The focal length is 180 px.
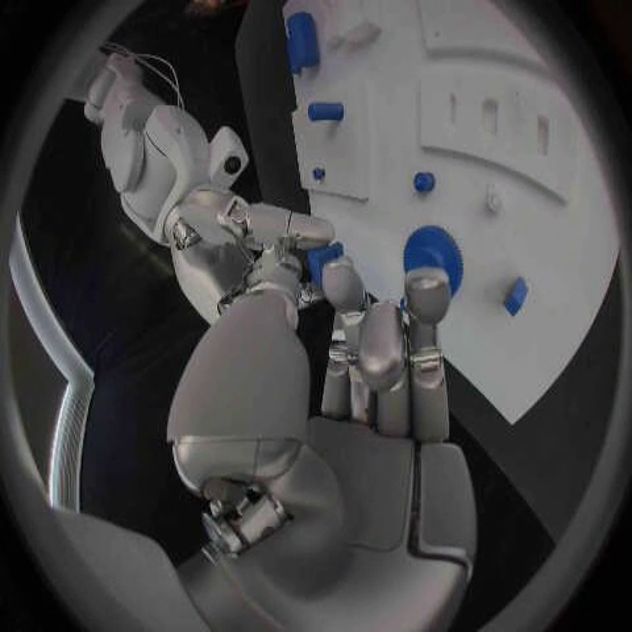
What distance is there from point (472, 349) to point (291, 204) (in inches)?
16.19

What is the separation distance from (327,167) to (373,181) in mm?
73

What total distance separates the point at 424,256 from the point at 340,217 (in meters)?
0.150

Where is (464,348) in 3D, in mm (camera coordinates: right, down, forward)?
(149, 27, 145)

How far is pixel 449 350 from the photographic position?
0.163 meters

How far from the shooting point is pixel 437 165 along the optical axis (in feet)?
0.347

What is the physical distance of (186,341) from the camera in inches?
36.53

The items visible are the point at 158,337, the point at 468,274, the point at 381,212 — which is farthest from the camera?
the point at 158,337

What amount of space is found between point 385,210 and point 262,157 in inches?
17.45

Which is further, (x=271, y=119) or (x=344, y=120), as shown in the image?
(x=271, y=119)

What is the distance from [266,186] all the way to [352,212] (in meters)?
0.396

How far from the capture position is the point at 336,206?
0.247 metres

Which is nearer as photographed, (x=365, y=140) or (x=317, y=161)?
(x=365, y=140)

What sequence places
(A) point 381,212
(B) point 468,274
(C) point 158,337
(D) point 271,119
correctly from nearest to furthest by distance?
(B) point 468,274 → (A) point 381,212 → (D) point 271,119 → (C) point 158,337

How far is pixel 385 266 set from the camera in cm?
21.1

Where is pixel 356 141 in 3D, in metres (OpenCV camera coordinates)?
(0.039, -0.148, 0.152)

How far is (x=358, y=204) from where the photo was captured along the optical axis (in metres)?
0.207

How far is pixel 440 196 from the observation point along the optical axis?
11.6cm

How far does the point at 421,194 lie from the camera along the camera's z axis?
130 mm

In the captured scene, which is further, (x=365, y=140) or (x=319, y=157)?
(x=319, y=157)

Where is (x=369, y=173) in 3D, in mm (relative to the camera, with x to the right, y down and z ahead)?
(56, -126, 169)

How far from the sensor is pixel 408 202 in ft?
0.479

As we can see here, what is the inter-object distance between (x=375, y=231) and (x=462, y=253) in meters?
0.106
